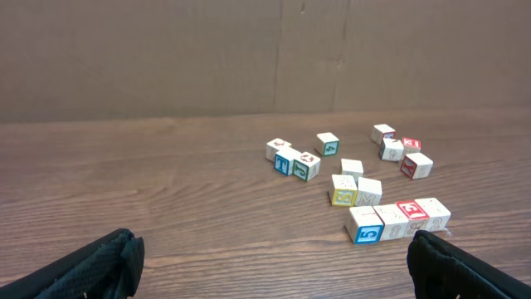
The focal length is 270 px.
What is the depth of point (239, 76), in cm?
58.8
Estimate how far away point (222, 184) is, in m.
0.398
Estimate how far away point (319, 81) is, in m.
0.624
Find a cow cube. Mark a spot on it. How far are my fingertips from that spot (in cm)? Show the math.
Where the fingertips would meet: pixel (263, 245), depth ≈ 9.5 cm
Cow cube: pixel (363, 225), depth ≈ 29.9 cm
Forward = object depth - fingertip depth = 29.9 - 9.5 = 20.4 cm
Right of the fingertips ≈ 10.9 cm
Down from the fingertips ≈ 5.0 cm
Straight-line distance = sqrt(forward^2 + right^2 + down^2) = sqrt(20.4^2 + 10.9^2 + 5.0^2) = 23.7 cm
